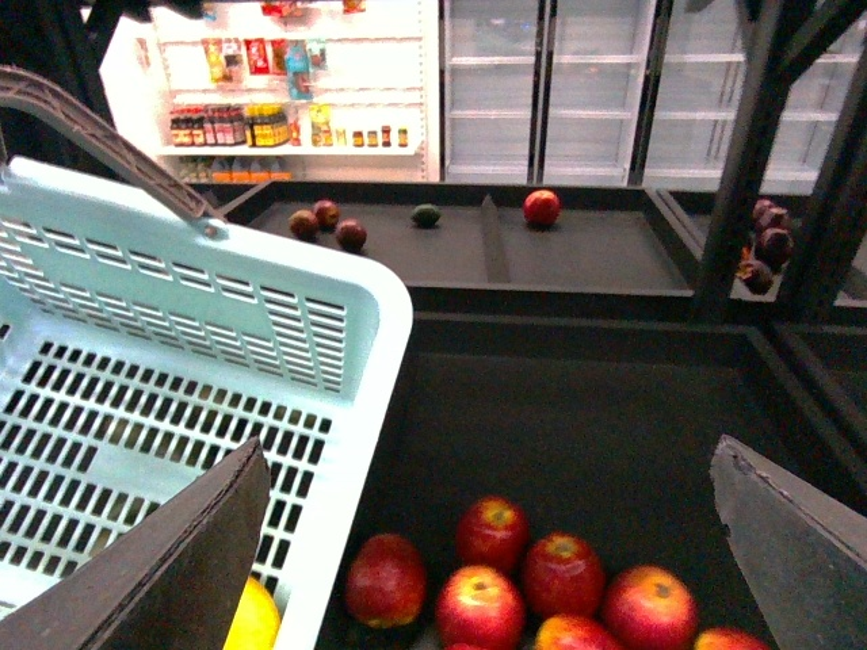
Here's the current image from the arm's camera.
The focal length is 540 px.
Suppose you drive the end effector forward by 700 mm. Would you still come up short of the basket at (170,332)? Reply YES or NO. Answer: NO
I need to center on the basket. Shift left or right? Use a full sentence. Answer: Horizontally, the basket is offset from the gripper to the left.
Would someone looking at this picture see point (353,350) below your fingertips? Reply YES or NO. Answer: NO.
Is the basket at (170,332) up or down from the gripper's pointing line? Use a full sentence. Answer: For pointing at the basket at (170,332), the required vertical shift in the gripper's own frame is down.
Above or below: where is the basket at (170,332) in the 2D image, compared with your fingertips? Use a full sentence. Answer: The basket at (170,332) appears above the fingertips in the 2D image.
